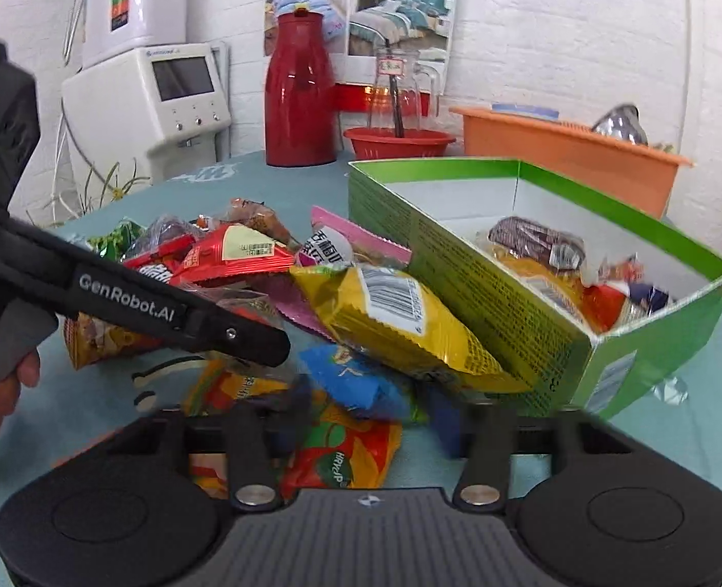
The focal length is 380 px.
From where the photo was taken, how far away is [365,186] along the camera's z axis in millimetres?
295

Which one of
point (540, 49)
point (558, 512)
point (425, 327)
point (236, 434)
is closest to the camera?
point (558, 512)

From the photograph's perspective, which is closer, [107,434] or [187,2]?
[107,434]

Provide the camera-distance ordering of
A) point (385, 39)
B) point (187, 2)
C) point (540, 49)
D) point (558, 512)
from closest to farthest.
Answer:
point (558, 512), point (540, 49), point (385, 39), point (187, 2)

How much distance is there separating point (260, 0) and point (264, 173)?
0.433m

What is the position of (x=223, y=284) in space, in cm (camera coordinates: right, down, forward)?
(-8.1, -0.5, 21.5)

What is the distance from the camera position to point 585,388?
0.126 metres

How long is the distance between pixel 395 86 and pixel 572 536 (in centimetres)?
64.1

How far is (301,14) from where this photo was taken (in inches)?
20.23

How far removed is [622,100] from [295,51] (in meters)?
0.568

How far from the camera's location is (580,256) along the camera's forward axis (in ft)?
0.853

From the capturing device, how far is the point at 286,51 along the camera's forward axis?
55.3 centimetres

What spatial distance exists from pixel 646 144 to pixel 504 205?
8.09 inches

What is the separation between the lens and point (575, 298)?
0.178 m

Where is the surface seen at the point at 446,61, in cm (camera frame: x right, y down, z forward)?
(14.3, -39.3, 55.3)

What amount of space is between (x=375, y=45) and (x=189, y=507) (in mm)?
723

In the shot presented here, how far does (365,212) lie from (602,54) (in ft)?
1.789

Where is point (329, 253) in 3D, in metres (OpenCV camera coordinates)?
(-0.019, -0.024, 0.228)

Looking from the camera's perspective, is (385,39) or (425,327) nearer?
(425,327)

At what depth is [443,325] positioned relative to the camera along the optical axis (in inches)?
5.28

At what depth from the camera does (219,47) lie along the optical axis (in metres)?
0.705

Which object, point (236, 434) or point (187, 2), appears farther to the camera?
point (187, 2)

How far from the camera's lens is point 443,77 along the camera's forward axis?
56.2 centimetres
